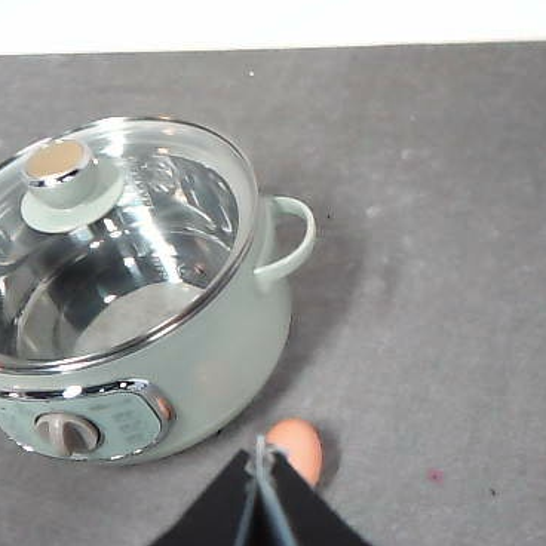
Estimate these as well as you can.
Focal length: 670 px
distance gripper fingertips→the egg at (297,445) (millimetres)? I'd put it at 306 millimetres.
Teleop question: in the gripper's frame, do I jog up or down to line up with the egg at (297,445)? Shift down.
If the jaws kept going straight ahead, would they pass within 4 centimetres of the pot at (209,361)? no
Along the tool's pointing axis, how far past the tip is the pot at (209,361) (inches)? Approx. 10.8 inches.
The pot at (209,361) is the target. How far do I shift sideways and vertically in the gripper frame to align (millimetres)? It's 35 millimetres to the left and 97 millimetres down in the gripper's frame.
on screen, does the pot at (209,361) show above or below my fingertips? In the picture, the pot at (209,361) is above the fingertips.
